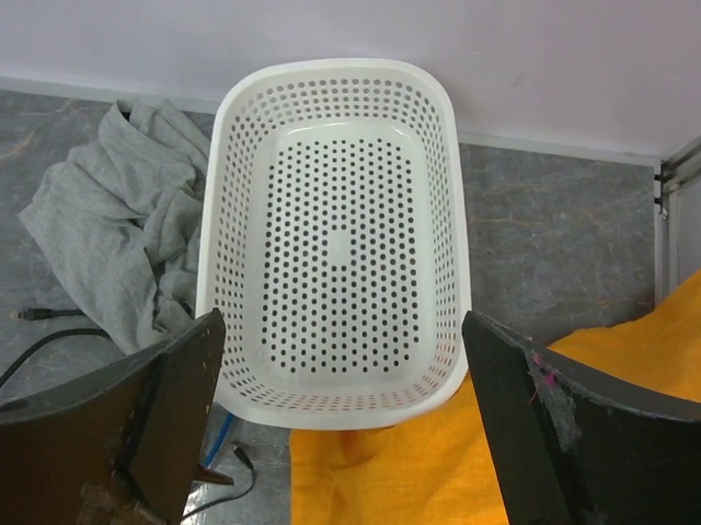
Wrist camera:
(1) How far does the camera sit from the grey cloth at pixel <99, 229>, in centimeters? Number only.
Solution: 48.3
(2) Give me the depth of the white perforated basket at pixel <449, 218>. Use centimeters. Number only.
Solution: 40.9
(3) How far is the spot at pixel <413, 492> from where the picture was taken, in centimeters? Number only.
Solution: 31.2
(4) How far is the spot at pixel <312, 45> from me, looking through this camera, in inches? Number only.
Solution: 17.0
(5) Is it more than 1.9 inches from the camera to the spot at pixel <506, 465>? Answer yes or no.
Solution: yes
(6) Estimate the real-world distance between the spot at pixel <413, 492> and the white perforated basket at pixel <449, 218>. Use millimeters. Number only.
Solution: 238
